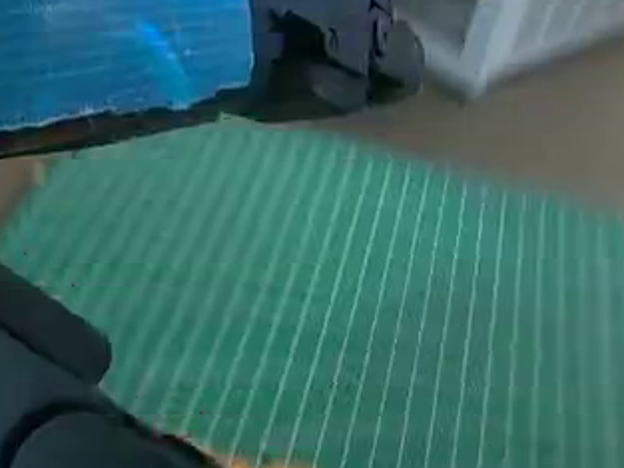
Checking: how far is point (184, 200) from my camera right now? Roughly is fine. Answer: 0.36 m.
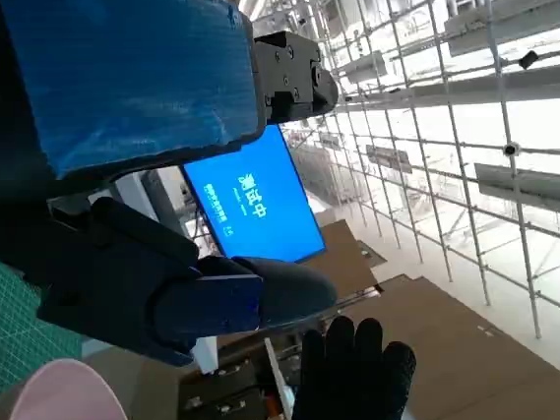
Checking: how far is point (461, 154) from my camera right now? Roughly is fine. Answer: 3.42 m.
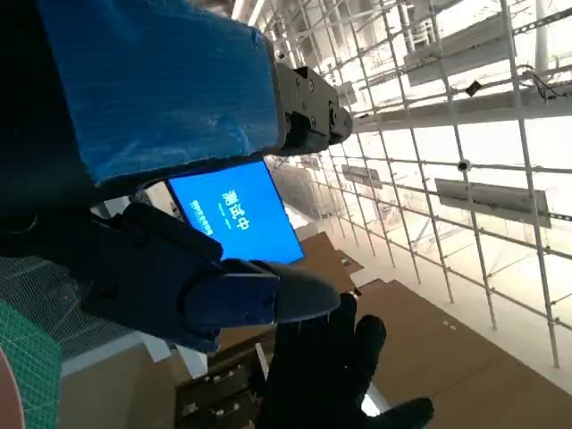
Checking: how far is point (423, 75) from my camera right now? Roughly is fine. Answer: 3.01 m.
